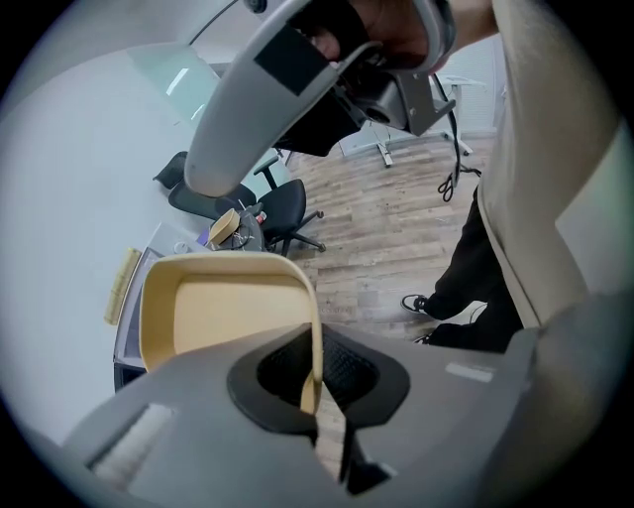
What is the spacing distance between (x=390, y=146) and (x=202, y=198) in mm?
2092

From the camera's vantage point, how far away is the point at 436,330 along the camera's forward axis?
0.583 meters

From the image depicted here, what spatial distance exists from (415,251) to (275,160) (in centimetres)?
120.7

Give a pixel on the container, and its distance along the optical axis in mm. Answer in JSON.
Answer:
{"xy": [223, 307], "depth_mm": 129}

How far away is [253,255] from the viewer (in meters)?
0.120

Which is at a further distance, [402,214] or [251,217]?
[402,214]

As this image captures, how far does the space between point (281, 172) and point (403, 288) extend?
2.197 m

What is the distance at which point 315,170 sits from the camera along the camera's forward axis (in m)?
1.935

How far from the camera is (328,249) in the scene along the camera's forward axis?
1.220 m

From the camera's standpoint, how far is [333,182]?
5.362 ft

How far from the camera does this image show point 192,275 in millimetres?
136

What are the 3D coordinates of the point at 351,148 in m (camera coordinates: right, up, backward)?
(0.484, 1.381, -1.734)

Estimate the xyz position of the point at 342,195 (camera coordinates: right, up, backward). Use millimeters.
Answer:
(279, 570, -1458)

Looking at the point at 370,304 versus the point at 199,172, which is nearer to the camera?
the point at 199,172

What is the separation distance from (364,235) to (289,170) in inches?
74.19

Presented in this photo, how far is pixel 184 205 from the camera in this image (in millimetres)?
716

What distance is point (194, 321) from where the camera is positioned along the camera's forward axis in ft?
0.405

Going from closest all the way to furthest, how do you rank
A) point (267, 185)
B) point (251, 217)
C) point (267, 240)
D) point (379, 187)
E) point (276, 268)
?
1. point (276, 268)
2. point (251, 217)
3. point (267, 240)
4. point (379, 187)
5. point (267, 185)
